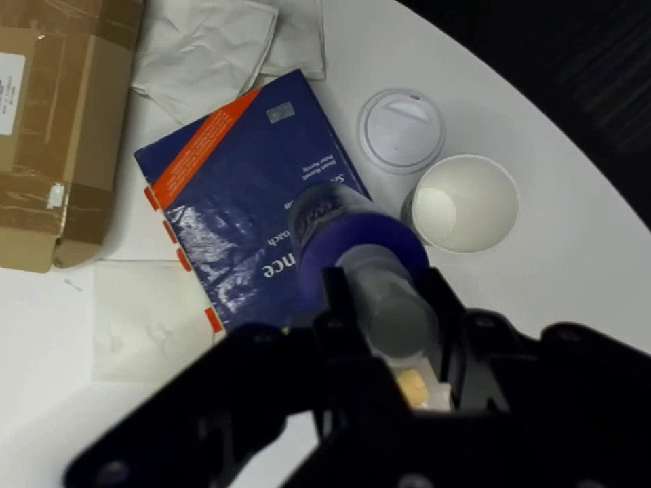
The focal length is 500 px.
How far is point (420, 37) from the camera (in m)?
0.526
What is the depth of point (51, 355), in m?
0.512
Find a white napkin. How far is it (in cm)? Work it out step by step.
Pixel: (207, 36)
Opposite edges: (140, 44), (258, 71)
Size in pixels = √((258 - 140)² + (71 - 44)²) = 121 px
Real size ≈ 12.9 cm
Depth = focal length × real size / size in pixels = 500 × 12.9 / 121 = 53.3 cm
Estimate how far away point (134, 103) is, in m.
0.515
